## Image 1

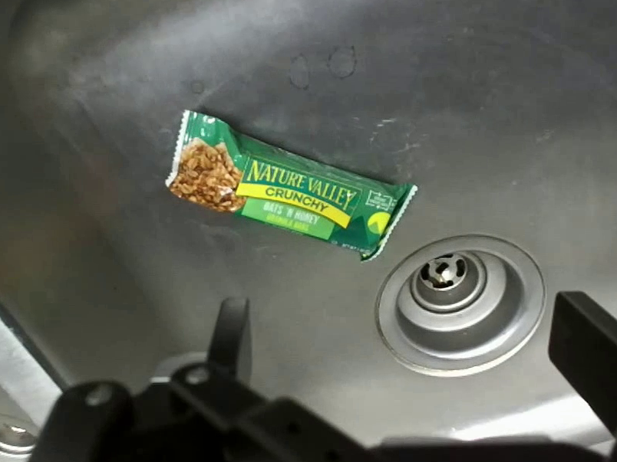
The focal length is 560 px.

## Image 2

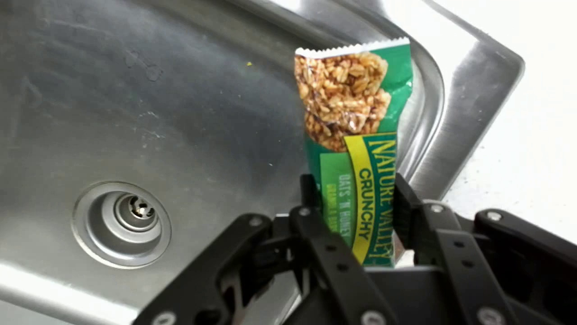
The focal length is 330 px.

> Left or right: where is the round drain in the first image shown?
right
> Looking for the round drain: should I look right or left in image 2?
left
